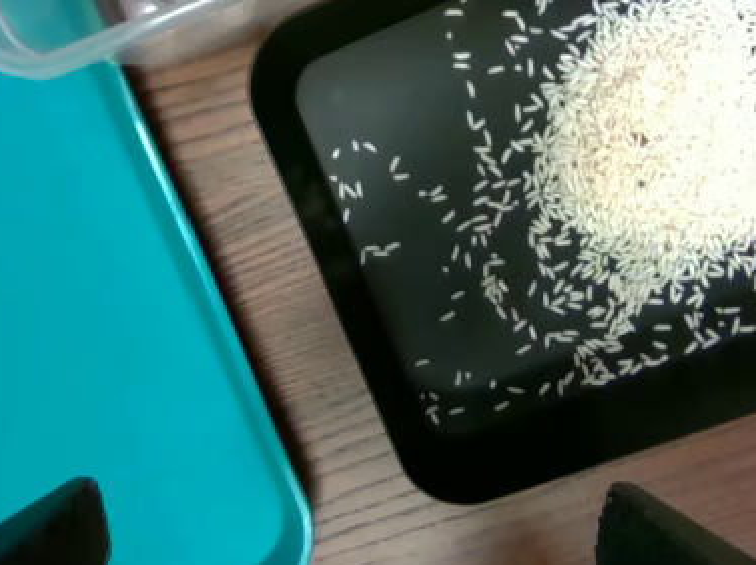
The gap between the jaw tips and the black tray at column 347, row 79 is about 190 mm.
